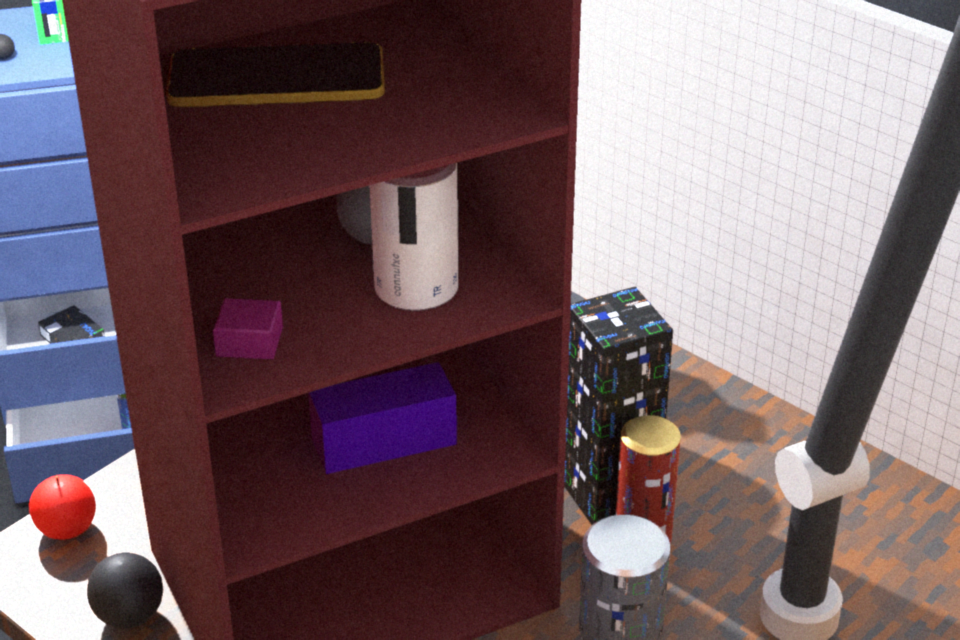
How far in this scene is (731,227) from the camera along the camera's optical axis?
1.732 metres

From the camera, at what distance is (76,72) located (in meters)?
1.306

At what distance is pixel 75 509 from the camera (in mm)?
1602

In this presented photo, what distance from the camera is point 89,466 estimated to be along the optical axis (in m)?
2.806

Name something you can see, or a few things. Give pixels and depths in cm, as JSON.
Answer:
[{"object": "phone", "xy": [275, 74], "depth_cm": 130.0}, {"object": "can", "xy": [416, 239], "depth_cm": 130.8}]

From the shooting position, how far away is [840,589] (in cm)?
157.9

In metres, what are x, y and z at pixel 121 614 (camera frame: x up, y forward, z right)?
(-0.255, 1.505, -0.310)

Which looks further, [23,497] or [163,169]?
[23,497]

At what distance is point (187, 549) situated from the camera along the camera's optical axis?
143.5cm

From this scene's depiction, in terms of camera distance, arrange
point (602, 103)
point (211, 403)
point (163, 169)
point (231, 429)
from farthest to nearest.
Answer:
point (602, 103) → point (231, 429) → point (211, 403) → point (163, 169)

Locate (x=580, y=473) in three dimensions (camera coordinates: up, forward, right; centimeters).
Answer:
(-14.5, 163.8, 9.5)

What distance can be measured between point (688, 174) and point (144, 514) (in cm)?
62.9

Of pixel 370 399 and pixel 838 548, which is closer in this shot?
pixel 370 399

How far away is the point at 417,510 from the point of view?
55.66 inches

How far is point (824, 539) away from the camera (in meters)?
1.465

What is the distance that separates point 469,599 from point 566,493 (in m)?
0.174

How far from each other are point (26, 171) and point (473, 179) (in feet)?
4.713

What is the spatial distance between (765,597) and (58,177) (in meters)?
1.572
